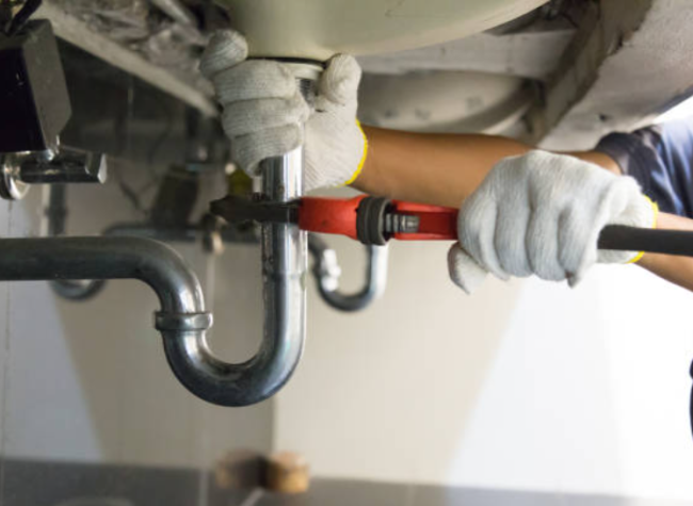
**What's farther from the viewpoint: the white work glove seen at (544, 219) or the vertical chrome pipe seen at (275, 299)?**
vertical chrome pipe

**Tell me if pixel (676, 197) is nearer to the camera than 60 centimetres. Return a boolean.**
false

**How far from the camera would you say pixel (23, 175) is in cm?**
90.7

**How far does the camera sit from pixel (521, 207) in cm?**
70.0

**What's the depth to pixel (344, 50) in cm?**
85.1

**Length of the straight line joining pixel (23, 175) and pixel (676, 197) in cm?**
68.8

